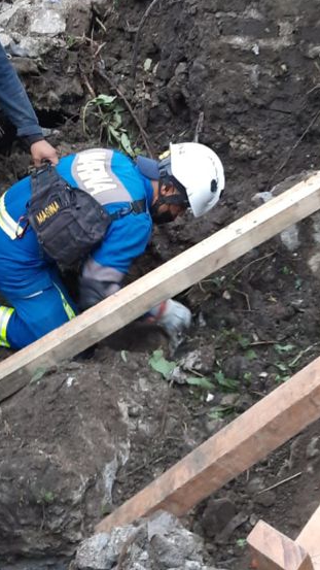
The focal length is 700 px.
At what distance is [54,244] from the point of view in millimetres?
3382

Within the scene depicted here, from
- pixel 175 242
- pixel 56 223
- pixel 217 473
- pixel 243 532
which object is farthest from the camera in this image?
pixel 175 242

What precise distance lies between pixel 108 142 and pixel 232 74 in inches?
37.5

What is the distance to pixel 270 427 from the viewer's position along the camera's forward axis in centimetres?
214

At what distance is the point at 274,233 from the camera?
128 inches

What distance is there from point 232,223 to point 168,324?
0.61 meters

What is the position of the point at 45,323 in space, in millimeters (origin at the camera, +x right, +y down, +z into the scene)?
(-604, 199, 3715)

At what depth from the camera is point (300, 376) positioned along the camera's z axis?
2.19 m

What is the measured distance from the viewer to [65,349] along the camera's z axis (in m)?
3.14

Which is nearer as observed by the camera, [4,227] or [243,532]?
[243,532]

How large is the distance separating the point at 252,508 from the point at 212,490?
57 cm

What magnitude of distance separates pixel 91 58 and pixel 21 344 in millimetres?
2002

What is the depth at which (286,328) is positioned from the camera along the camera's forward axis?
11.6 ft

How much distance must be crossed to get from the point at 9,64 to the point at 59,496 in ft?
7.39

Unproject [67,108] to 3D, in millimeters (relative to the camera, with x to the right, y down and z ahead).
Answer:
(-610, -1162, 4542)

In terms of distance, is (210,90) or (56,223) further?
(210,90)

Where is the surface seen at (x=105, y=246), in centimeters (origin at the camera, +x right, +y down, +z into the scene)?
(-27, -19, 340)

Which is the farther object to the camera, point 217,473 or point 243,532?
point 243,532

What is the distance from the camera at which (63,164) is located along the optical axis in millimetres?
3515

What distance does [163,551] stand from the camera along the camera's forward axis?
2084mm

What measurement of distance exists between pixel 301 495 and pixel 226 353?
0.93m

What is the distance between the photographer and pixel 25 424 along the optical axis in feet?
9.36

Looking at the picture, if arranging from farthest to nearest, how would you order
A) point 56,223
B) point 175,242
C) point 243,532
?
point 175,242
point 56,223
point 243,532
